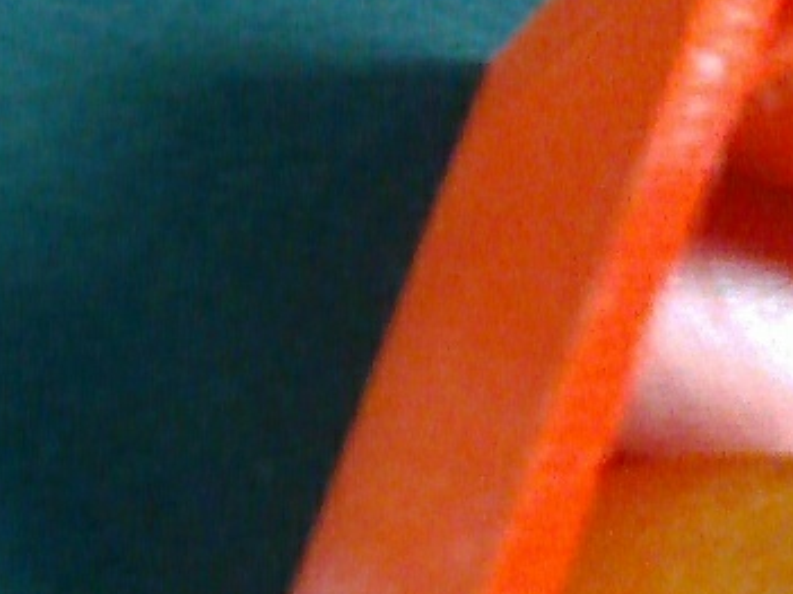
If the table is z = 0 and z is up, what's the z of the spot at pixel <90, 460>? 0.0 centimetres.
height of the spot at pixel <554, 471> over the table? 7.8 centimetres.
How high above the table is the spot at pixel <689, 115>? 7.9 centimetres.
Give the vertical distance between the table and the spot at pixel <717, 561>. 4.7 centimetres.
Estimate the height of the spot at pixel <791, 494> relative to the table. 4.1 centimetres.
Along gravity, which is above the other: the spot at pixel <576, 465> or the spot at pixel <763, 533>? The spot at pixel <576, 465>.
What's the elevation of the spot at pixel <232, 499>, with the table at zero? 0.0 centimetres.
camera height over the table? 14.7 centimetres.
